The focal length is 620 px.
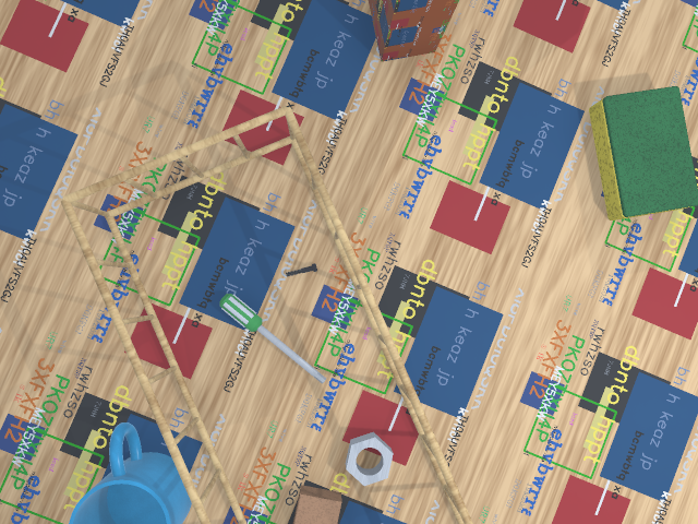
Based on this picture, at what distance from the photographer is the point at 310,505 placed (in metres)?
0.546

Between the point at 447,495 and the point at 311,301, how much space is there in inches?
8.60

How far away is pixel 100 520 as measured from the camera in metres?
0.541

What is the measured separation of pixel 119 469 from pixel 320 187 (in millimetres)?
273

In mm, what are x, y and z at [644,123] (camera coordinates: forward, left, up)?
(563, -272, 127)

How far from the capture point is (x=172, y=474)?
0.540 m

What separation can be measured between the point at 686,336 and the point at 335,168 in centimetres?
37.8

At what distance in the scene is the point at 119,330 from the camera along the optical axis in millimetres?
472

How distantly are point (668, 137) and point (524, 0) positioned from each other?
7.50 inches

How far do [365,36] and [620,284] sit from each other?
13.46 inches

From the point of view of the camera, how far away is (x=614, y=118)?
22.13 inches

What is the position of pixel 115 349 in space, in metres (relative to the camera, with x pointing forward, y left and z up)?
(0.572, 0.212, -0.080)

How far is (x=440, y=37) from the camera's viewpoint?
0.559m

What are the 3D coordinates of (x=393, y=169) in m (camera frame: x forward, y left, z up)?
(0.589, -0.042, 0.088)

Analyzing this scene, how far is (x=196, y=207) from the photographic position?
1.903 ft

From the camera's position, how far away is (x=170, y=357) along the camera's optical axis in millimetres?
566

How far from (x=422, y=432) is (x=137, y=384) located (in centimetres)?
26.3

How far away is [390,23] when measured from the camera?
506mm
